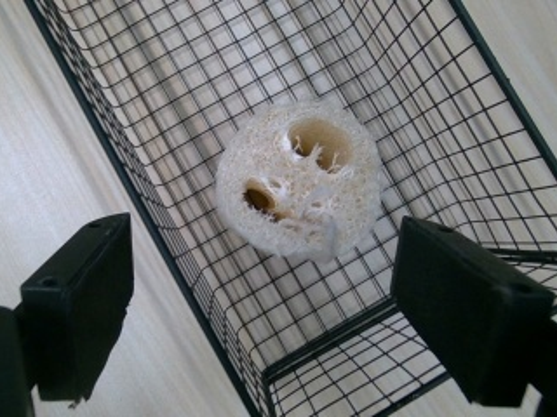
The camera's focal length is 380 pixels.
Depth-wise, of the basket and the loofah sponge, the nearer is the loofah sponge.
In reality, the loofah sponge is 2.3 in wide.
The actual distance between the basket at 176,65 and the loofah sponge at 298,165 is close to 4.6 in.
